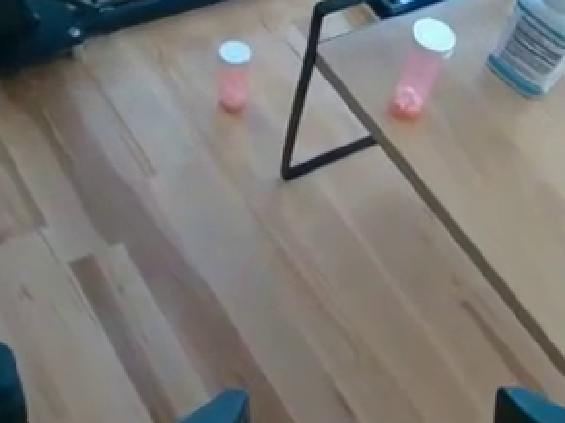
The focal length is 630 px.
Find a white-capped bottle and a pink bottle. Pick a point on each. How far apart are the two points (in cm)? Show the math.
White-capped bottle: pixel (554, 16), depth ~ 40.2 cm
Pink bottle: pixel (433, 45), depth ~ 39.7 cm
Gap across the image ~ 8.1 cm
Depth gap = 40.2 - 39.7 = 0.5 cm
Distance = sqrt(gap across the image**2 + depth gap**2) = sqrt(8.1**2 + 0.5**2) = 8.1 cm
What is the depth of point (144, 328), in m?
0.478
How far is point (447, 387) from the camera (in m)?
0.505
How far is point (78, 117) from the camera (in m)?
0.555
